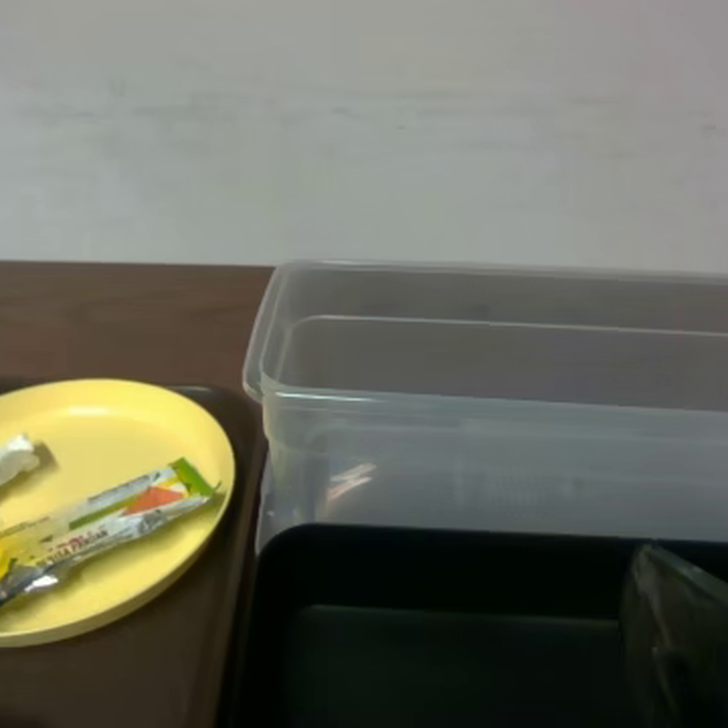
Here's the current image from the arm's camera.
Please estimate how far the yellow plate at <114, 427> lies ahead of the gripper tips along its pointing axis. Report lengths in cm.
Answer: 26.9 centimetres
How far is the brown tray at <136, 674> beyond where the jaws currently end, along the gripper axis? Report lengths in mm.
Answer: 116 millimetres
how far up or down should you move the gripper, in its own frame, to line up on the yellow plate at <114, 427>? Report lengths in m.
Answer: 0.129 metres down
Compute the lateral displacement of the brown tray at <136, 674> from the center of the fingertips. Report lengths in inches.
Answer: 2.5 inches left
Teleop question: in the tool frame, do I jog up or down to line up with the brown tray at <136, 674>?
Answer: down
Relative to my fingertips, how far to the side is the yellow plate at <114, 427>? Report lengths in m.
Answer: 0.107 metres left
